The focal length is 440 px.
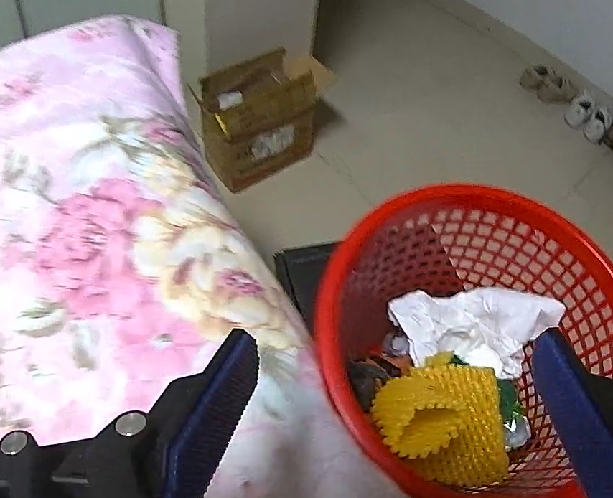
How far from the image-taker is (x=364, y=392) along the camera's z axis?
0.891 feet

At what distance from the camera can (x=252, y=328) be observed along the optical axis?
196mm

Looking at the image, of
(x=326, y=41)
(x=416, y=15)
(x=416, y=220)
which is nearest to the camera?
(x=416, y=220)

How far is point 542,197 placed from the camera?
3.880ft

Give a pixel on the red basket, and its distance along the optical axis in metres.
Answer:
[481,204], 0.276 metres

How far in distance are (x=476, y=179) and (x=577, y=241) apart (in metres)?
1.023

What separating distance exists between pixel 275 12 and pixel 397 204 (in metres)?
0.908

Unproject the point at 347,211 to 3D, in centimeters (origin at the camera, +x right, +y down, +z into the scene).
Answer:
(10.4, -9.5, 111.6)

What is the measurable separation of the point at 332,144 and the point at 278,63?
291 millimetres

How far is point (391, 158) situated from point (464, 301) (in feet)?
3.172

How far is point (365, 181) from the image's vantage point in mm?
1177

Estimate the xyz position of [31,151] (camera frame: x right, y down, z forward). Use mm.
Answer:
(-187, -59, 248)

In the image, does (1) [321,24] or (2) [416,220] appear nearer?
(2) [416,220]

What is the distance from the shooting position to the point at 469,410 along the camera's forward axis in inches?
9.39

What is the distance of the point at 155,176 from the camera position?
0.793 feet

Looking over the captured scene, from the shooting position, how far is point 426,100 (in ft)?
4.618

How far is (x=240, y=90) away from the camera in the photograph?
1.032 m

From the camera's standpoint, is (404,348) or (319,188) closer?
(404,348)
